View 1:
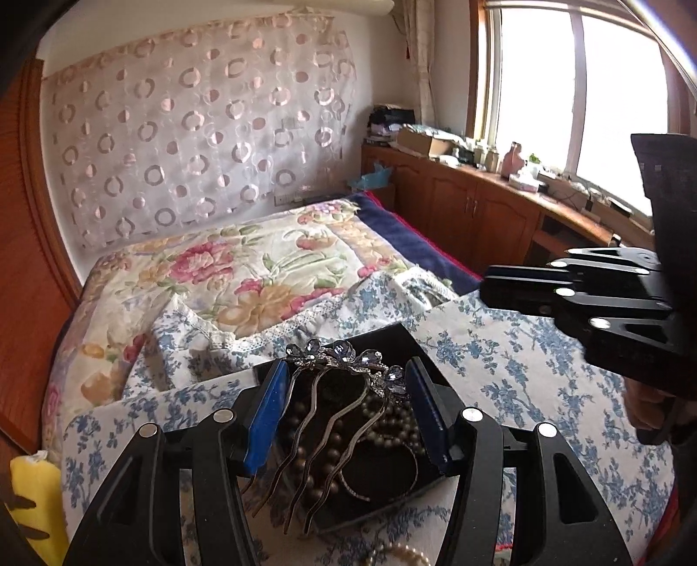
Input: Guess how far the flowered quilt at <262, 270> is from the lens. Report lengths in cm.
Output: Approx. 89.0 cm
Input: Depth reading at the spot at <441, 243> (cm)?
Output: Approx. 161.2 cm
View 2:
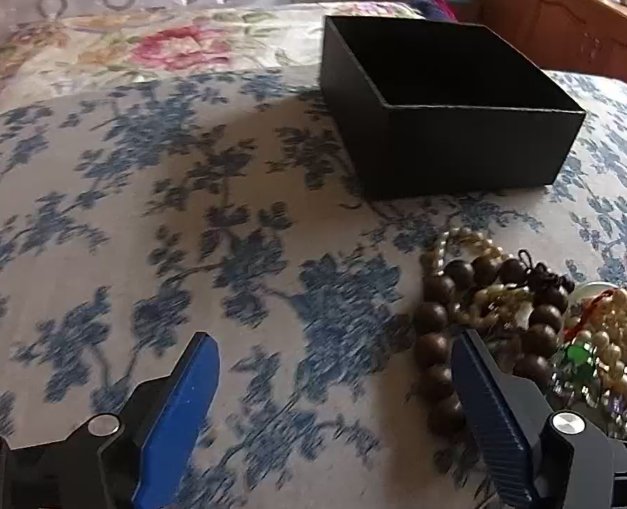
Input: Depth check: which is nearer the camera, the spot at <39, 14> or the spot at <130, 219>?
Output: The spot at <130, 219>
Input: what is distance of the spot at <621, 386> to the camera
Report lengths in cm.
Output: Approx. 13.9 cm
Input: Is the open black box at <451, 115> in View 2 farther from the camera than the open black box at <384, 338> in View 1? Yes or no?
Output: No
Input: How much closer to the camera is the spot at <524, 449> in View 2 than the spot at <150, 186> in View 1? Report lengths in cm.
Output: 127.0 cm
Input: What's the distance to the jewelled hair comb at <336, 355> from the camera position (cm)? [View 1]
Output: Approx. 12.8 cm
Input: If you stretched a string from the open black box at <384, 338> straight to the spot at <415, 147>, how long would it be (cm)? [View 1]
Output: Approx. 171.3 cm
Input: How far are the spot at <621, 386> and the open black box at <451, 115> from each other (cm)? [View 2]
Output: Approx. 14.3 cm
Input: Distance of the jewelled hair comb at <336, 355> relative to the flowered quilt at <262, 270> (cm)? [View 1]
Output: Approx. 82.4 cm
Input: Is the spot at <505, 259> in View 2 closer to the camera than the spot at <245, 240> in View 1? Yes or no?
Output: Yes
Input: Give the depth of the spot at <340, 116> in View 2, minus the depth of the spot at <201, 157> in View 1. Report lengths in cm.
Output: -119.1 cm
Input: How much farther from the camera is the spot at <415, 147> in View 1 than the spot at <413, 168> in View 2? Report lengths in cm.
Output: 132.6 cm
